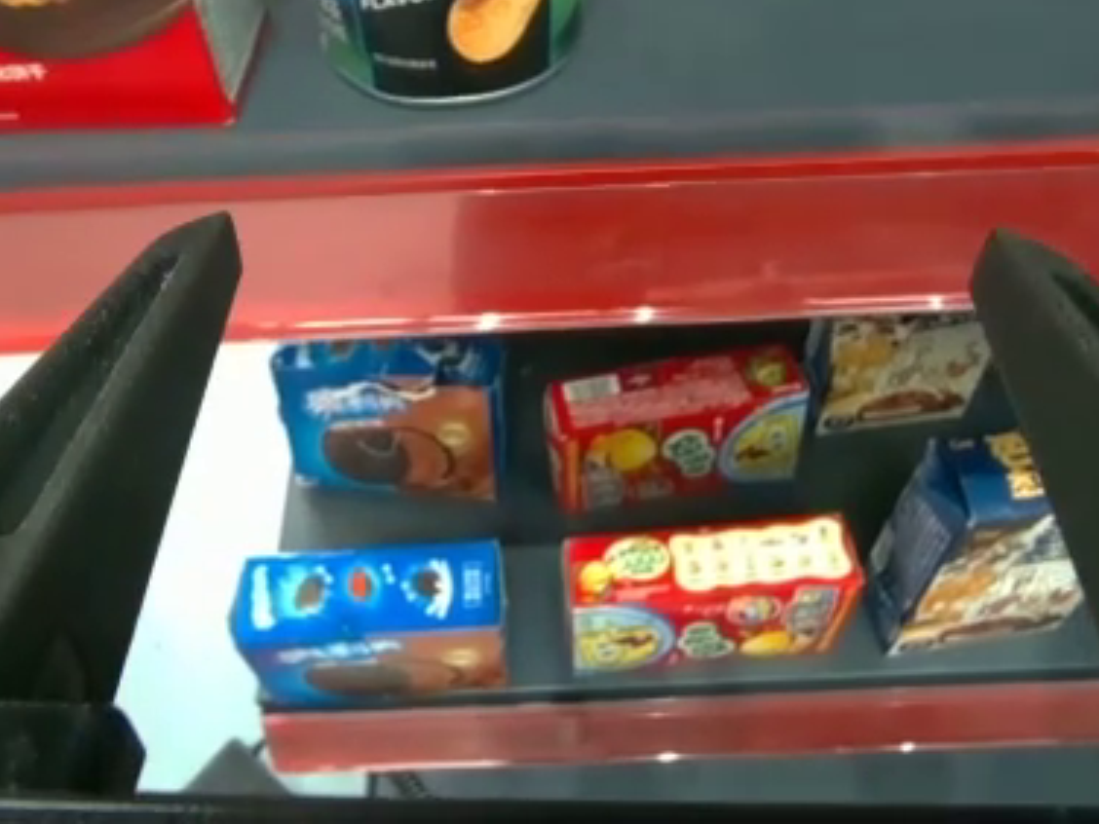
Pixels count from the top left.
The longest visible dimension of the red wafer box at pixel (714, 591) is 14.9 centimetres.
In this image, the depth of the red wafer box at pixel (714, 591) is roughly 48.3 centimetres.
